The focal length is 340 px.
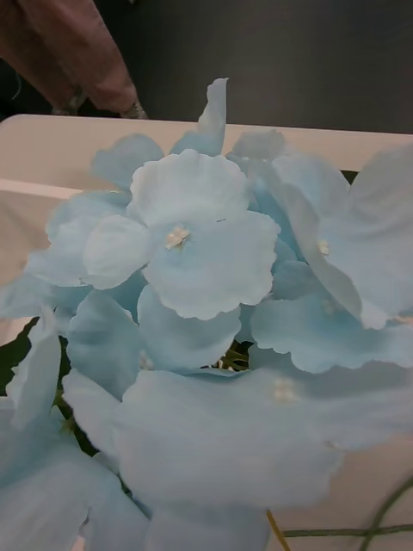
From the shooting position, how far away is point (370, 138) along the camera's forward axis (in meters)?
0.48

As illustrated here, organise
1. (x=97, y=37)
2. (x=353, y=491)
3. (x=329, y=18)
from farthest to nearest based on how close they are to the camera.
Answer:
(x=329, y=18)
(x=97, y=37)
(x=353, y=491)

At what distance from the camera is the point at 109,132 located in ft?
1.78

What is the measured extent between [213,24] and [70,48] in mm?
777

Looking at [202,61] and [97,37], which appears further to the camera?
[202,61]

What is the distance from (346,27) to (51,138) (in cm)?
149.8

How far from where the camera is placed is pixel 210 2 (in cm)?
158.9

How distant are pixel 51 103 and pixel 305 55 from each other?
1.11m

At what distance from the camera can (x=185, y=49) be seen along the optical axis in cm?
153.6

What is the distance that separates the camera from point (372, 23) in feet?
4.68

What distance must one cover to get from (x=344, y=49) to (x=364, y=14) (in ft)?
0.65

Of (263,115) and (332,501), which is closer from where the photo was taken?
(332,501)

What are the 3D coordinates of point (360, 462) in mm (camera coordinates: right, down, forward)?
(175, 211, 376)

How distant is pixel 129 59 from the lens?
1.57 m

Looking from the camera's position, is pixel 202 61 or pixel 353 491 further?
pixel 202 61

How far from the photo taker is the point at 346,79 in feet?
4.53

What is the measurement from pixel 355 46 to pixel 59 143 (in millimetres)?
1441

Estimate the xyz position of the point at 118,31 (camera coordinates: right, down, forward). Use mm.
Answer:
(-420, -1191, 1624)

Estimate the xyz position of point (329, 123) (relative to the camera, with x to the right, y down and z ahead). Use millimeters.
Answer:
(499, -611, 1344)

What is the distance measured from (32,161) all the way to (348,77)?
1362 millimetres

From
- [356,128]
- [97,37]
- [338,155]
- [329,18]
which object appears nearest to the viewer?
[338,155]

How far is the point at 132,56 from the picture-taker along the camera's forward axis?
1570 millimetres

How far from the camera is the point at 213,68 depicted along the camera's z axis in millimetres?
1487
